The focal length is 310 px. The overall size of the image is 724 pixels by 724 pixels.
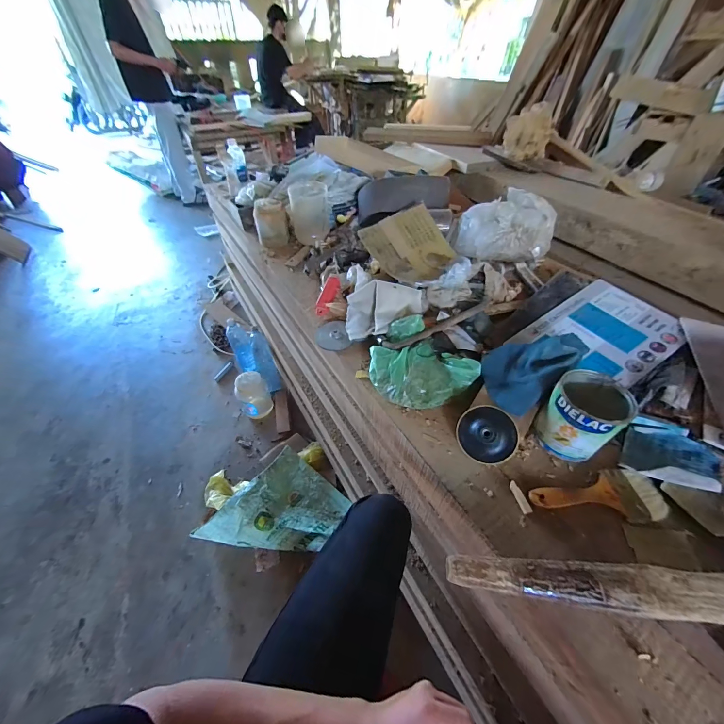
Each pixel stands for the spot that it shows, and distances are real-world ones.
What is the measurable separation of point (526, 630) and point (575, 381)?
367 mm

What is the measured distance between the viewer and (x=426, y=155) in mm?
1385

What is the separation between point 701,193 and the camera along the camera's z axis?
134.3 cm

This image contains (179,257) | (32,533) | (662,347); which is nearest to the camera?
(662,347)

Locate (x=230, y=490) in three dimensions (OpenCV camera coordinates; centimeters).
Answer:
(-47.6, 46.6, 110.3)

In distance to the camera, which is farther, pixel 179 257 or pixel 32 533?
pixel 179 257

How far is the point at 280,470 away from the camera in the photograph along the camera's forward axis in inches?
41.22

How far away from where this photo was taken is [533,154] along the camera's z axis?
122.4 cm

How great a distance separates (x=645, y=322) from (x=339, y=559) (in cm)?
73.0

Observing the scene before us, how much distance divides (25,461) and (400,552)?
161.9 cm

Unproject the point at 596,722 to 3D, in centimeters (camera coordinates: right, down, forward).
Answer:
(27.7, 42.7, 36.2)

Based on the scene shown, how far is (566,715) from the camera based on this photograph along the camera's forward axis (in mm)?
409

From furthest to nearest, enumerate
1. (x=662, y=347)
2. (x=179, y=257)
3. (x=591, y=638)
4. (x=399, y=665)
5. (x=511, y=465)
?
(x=179, y=257)
(x=399, y=665)
(x=662, y=347)
(x=511, y=465)
(x=591, y=638)

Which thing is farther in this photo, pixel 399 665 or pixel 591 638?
pixel 399 665

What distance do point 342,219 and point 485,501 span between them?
0.920 m

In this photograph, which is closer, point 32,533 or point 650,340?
point 650,340

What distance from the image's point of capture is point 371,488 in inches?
32.36

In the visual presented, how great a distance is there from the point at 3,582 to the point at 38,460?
18.98 inches

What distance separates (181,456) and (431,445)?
111.1 centimetres

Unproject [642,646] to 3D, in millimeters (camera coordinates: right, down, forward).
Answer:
(311, 315, 338)

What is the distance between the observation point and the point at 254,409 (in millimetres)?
1254

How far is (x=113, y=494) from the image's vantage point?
3.579 ft

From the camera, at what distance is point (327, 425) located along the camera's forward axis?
0.965 m
